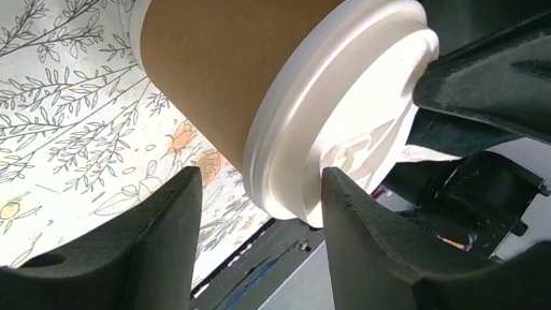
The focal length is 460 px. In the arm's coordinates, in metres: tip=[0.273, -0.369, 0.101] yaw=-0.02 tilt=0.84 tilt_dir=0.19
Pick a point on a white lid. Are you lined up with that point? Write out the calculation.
White lid: pixel (356, 118)
Where the gripper would land if lowered vertically: (262, 170)
Error right in the image ~ 0.026 m
Error up in the image ~ 0.015 m
Image right, in the arm's axes = (cos(yaw), sin(yaw)) = (cos(-0.02), sin(-0.02)) = (1.000, -0.020)
Image up, in the arm's axes = (-sin(yaw), cos(yaw)) = (0.020, 1.000)
Move = error right * image right + error up * image up = 0.026 * (1.000, -0.020) + 0.015 * (0.020, 1.000) = (0.026, 0.014) m
New position = tip + move = (0.273, -0.369) + (0.026, 0.014) = (0.299, -0.355) m
Length of the move = sqrt(0.026**2 + 0.014**2) = 0.030 m
Lined up (within 0.02 m)? 0.030 >= 0.02, so no
